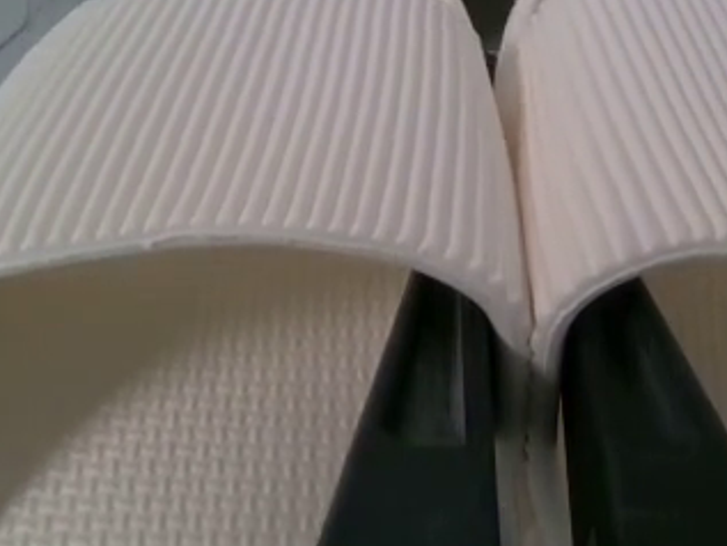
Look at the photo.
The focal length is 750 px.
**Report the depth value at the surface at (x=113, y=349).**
7.2 in

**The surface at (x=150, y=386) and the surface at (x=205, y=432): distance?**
0.8 in

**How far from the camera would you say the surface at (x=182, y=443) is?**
6.7 in

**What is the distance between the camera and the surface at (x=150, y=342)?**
7.1 in

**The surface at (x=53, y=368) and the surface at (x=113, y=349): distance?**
0.5 in

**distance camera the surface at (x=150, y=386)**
7.0 in

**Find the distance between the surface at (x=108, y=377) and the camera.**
7.1 in

